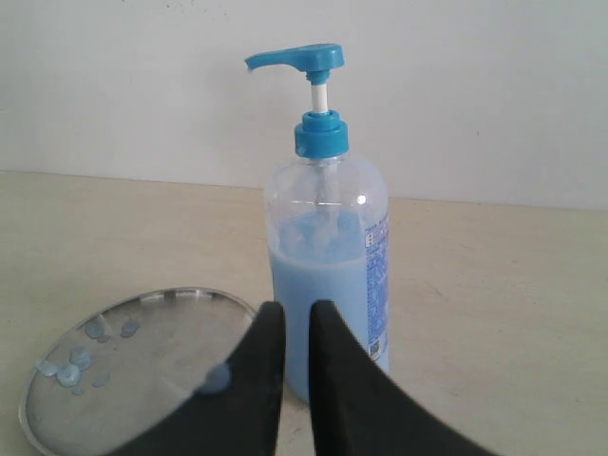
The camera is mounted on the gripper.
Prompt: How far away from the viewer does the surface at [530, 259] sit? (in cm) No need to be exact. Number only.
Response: 52

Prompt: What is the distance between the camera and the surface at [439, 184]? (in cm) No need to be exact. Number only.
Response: 65

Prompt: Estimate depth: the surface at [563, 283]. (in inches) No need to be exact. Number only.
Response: 19

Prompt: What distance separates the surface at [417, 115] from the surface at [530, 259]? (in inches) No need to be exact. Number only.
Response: 9

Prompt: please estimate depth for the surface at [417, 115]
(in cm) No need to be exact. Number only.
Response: 61

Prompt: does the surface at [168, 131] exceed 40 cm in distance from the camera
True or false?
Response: True.

